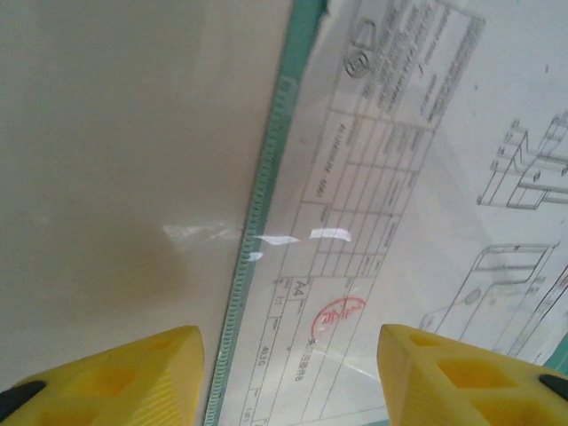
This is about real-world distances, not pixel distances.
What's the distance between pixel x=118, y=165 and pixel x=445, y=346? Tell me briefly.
As the crow flies, pixel x=118, y=165 to pixel x=445, y=346 is 0.083 m.

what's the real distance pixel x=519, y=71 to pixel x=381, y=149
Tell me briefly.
The estimated distance from pixel x=381, y=149 to pixel x=519, y=71 is 0.051 m.

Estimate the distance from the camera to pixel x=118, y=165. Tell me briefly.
The distance between the lens and pixel x=118, y=165 is 0.078 m.

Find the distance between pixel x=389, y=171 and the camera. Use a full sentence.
From where the picture was taken, pixel x=389, y=171 is about 0.107 m away.

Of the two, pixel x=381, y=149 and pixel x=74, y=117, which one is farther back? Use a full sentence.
Of pixel x=381, y=149 and pixel x=74, y=117, the one with the larger depth is pixel x=381, y=149.

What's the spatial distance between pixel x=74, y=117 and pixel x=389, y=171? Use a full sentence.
Taking depth into account, pixel x=74, y=117 and pixel x=389, y=171 are 0.083 m apart.

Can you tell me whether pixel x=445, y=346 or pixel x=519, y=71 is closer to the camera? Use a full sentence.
The nearer to the camera, of pixel x=445, y=346 and pixel x=519, y=71, is pixel x=445, y=346.

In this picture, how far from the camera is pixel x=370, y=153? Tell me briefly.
The picture puts pixel x=370, y=153 at a depth of 0.101 m.

